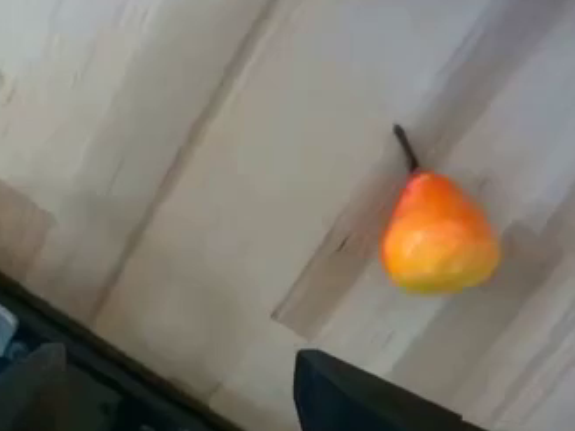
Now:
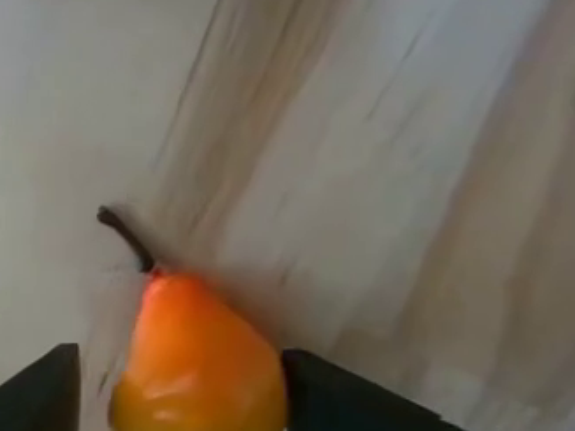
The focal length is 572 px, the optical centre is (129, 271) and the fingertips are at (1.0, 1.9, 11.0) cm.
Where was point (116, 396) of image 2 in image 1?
[384, 241]
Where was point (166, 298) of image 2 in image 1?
[430, 184]
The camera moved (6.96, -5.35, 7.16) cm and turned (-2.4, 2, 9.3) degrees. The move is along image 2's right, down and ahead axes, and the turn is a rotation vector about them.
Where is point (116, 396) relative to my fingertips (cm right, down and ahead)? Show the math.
In image 1: (384, 241)
Lens distortion: small
With the camera's turn undone = (384, 241) rotated by (2.4, -2, -9.3) degrees = (352, 179)
Disparity in x = 352 - 116 = 236 px
Pixels from centre = 352 - 129 = 223 px
Depth = (focal length * move right - pixels from centre * move ahead) / disparity = (572 * 6.96 - 223 * 7.16) / 236 = (3981.12 - 1596.68) / 236 = 2384.44 / 236 = 10.1 cm
Right of the camera = (x - centre x) * depth / focal length = (116 - 129) * 10.1 / 572 = -0.2 cm
Down from the camera = (y - centre y) * depth / focal length = (396 - 271) * 10.1 / 572 = 2.2 cm
Offset = (right, down, depth) - fingertips = (-0.2, 2.2, 10.1) - (1.0, 1.9, 11.0) = (-1.2, 0.3, -0.9) cm
Would closing now pinch that exact spot? yes
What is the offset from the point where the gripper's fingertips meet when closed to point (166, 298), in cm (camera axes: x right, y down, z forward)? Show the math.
In image 1: (430, 184)
Lens distortion: small
With the camera's turn undone = (430, 184) rotated by (2.4, -2, -9.3) degrees = (388, 115)
Disparity in x = 388 - 166 = 222 px
Pixels from centre = 388 - 129 = 259 px
Depth = (focal length * move right - pixels from centre * move ahead) / disparity = (572 * 6.96 - 259 * 7.16) / 222 = (3981.12 - 1854.44) / 222 = 2126.68 / 222 = 9.6 cm
Right of the camera = (x - centre x) * depth / focal length = (166 - 129) * 9.6 / 572 = 0.6 cm
Down from the camera = (y - centre y) * depth / focal length = (298 - 271) * 9.6 / 572 = 0.5 cm
Offset = (right, down, depth) - fingertips = (0.6, 0.5, 9.6) - (1.0, 1.9, 11.0) = (-0.4, -1.4, -1.4) cm
Would closing now pinch that exact spot? no
